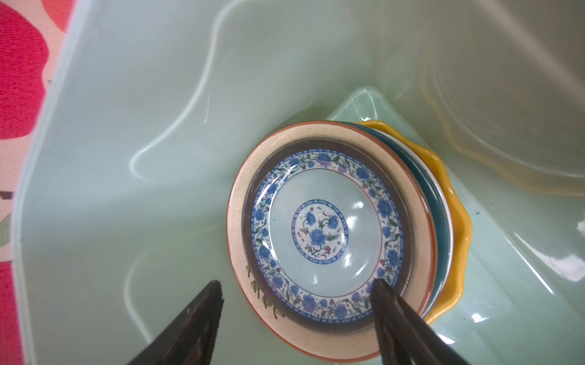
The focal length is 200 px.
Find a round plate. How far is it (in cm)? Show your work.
Location: (327, 231)
Endpoints: (265, 295), (386, 174)
Size in the image = sqrt((386 - 265)**2 + (295 - 174)**2) = 171 px
Real size ~ 15.2 cm
Depth = focal length * real size / size in the image = 200 * 15.2 / 171 = 17.8 cm
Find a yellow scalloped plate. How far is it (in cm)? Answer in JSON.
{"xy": [452, 293], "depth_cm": 15.5}
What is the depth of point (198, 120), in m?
0.14
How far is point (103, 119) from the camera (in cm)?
10.6
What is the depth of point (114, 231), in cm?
15.1
